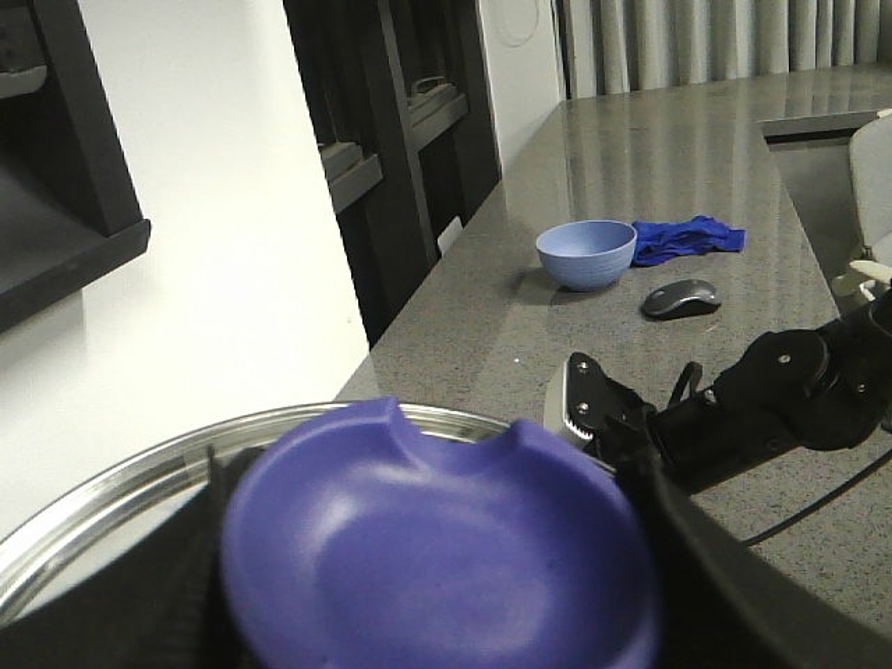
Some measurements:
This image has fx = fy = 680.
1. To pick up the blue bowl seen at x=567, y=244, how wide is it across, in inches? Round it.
approximately 5 in
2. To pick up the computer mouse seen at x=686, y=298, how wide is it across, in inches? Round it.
approximately 2 in
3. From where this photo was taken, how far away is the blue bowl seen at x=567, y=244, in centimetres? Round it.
approximately 104 cm
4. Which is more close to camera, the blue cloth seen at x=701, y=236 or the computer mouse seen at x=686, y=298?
the computer mouse
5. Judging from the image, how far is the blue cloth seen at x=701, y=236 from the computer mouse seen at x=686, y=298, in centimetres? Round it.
approximately 22 cm
